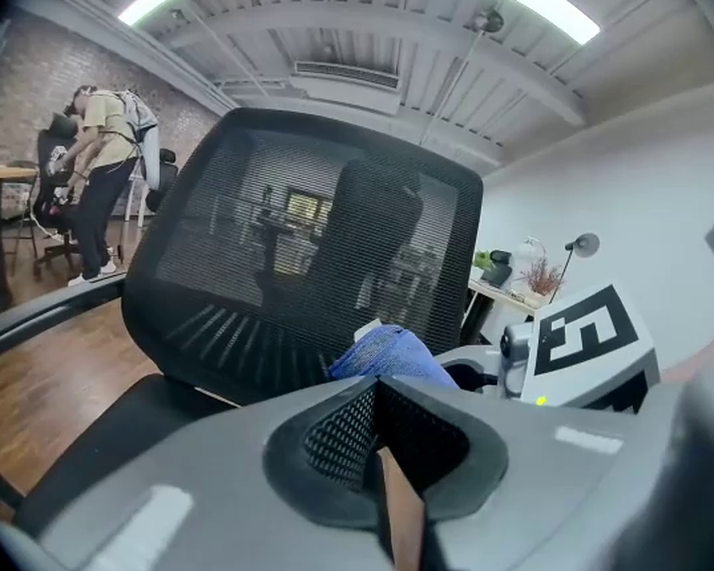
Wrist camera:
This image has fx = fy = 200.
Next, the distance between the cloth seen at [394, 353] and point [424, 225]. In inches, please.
7.5 inches
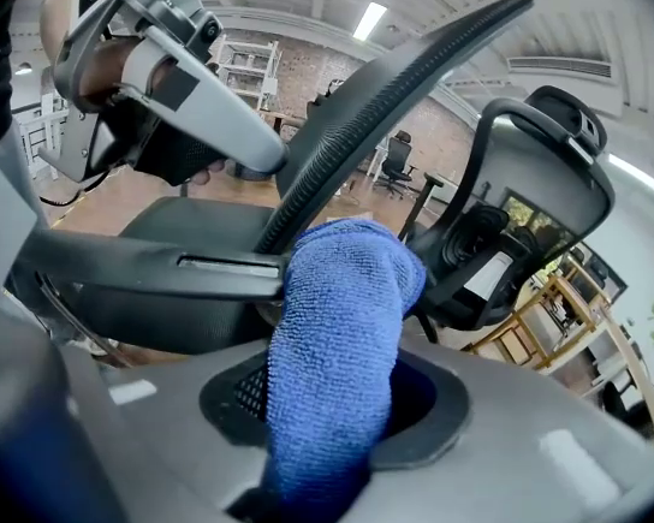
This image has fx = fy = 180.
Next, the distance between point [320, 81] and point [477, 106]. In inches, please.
143.2 inches
